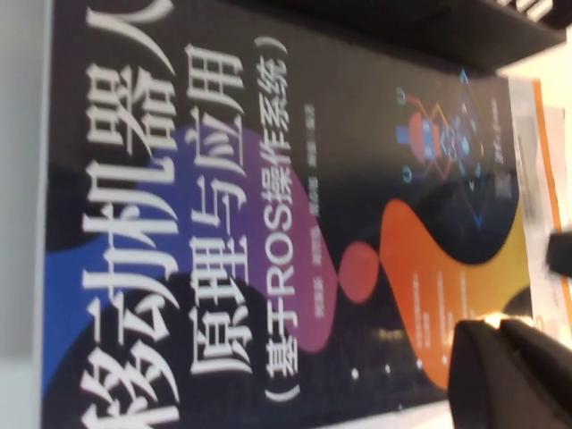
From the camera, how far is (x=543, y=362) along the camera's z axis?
91 millimetres

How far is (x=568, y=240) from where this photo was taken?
27.8 centimetres

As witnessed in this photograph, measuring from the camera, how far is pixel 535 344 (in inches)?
3.82

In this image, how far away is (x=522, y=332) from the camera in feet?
0.338

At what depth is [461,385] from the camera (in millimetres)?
106

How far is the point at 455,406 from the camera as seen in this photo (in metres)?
0.110

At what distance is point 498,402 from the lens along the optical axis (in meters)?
0.080
